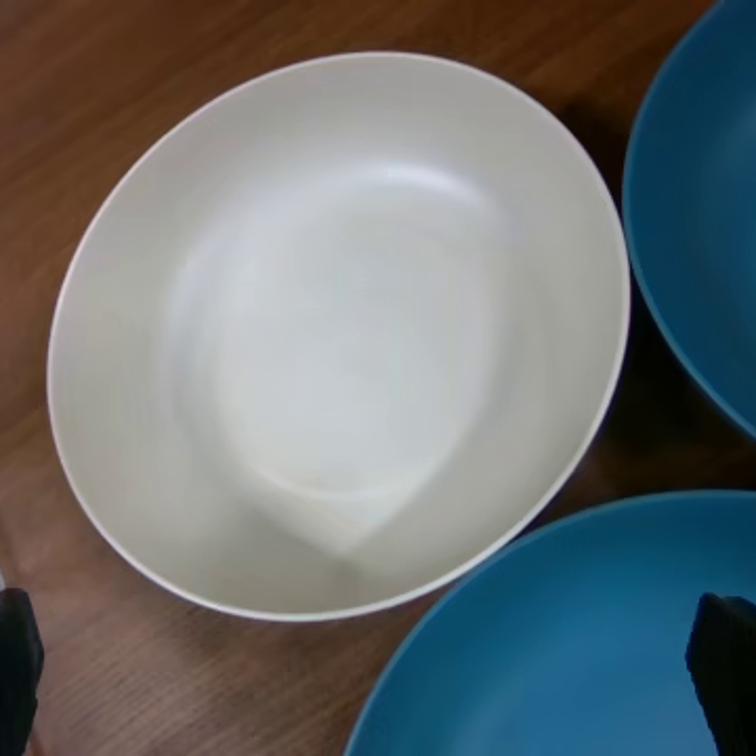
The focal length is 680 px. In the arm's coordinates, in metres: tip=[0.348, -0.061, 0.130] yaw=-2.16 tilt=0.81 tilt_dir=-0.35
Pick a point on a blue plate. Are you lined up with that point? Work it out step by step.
Blue plate: at (536, 670)
Going straight down, the gripper lands at: (474, 625)
Gap right in the picture ≈ 0.015 m
Gap up in the picture ≈ -0.013 m
Picture right, in the arm's axes = (cos(yaw), sin(yaw)) = (cos(-2.16), sin(-2.16)) = (-0.556, -0.831)
Picture up, in the arm's axes = (-sin(yaw), cos(yaw)) = (0.831, -0.556)
Move = gap right · picture right + gap up · picture up = 0.015 · (-0.556, -0.831) + (-0.013) · (0.831, -0.556) = (-0.019, -0.005) m
New position = tip + move = (0.348, -0.061) + (-0.019, -0.005) = (0.329, -0.066) m
Length of the move = √((-0.019)² + (-0.005)²) = 0.01965 m
Lined up (within 0.02 m)? 0.01965 < 0.02, so yes
